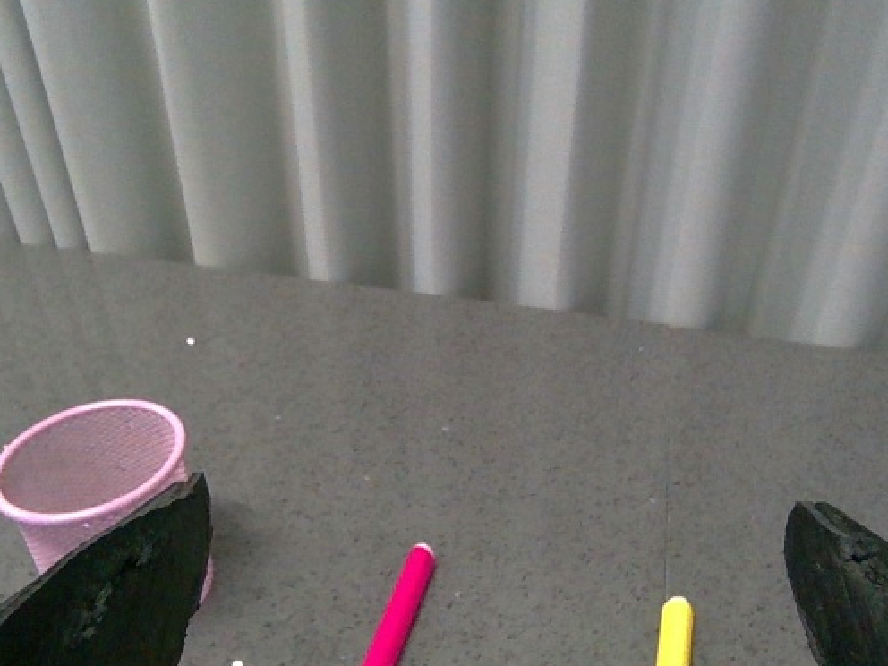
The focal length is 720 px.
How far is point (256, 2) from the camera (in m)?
0.635
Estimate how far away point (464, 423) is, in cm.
52.1
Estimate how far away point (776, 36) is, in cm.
53.5
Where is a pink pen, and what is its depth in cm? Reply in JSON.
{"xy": [391, 634], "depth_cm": 35.7}
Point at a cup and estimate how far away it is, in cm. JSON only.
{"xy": [90, 473], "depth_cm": 38.6}
